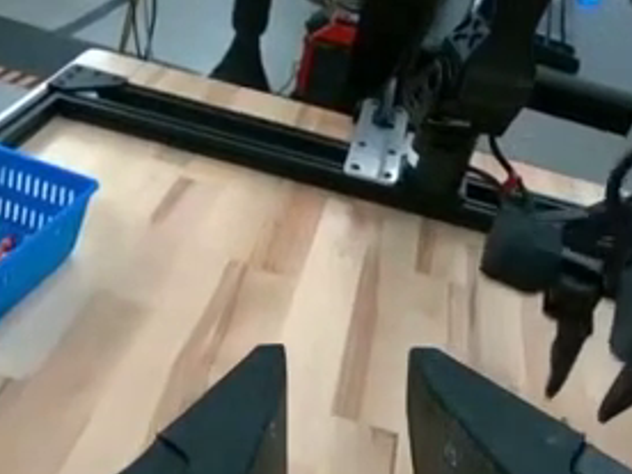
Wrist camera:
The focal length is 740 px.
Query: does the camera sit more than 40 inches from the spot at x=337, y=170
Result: no
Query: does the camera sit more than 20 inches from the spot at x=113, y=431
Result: no
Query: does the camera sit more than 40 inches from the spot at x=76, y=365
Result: no
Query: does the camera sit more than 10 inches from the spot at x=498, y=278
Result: yes
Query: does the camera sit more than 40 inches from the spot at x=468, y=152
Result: no
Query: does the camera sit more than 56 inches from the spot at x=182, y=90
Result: no
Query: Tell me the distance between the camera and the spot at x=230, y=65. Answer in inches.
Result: 113.9 inches
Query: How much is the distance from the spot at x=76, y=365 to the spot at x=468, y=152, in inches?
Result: 15.5 inches
